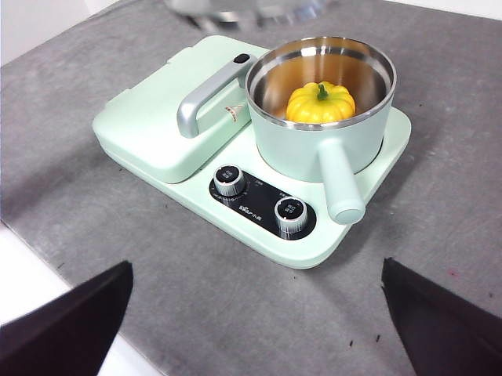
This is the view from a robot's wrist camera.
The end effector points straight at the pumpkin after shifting 7.2 cm right and 1.6 cm up.
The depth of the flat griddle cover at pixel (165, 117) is 44.6 cm.
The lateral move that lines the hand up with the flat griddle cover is 11.6 cm left.
